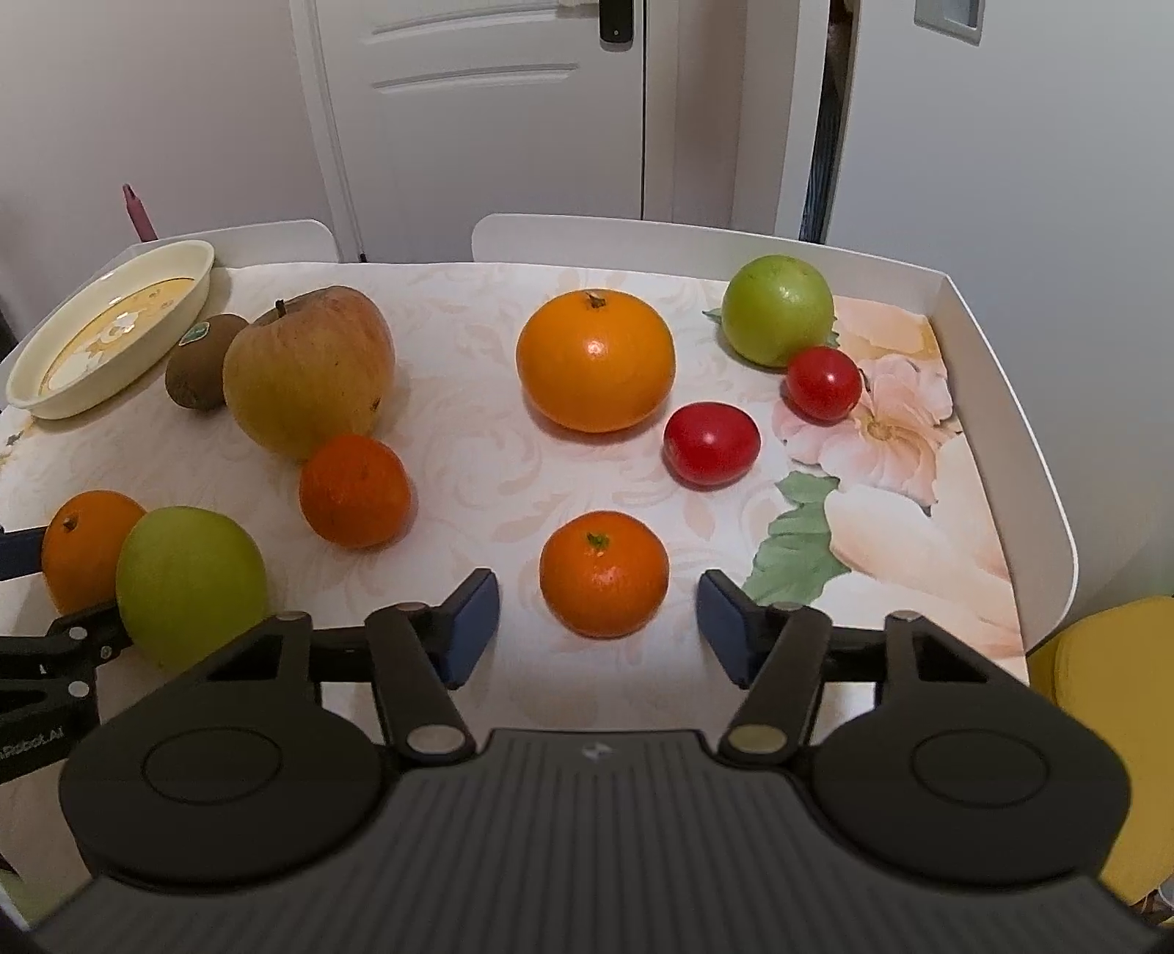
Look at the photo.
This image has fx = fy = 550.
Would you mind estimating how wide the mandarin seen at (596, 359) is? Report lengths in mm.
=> 60mm.
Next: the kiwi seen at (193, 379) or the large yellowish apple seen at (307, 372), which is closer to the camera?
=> The large yellowish apple.
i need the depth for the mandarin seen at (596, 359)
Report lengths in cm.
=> 19.1cm.
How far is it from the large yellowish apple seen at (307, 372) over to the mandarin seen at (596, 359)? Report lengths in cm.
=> 10.4cm.
